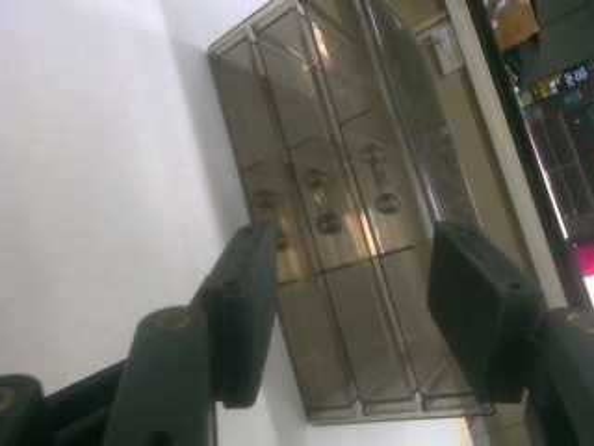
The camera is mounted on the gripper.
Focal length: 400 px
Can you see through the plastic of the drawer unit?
Yes, it's see-through.
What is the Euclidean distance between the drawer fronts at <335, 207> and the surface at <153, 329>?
Approx. 157 millimetres.
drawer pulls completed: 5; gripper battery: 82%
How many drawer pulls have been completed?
5 drawer pulls have been completed.
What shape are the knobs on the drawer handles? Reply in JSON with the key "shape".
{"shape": "round"}
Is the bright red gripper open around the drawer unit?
The gripper is black, not bright red.
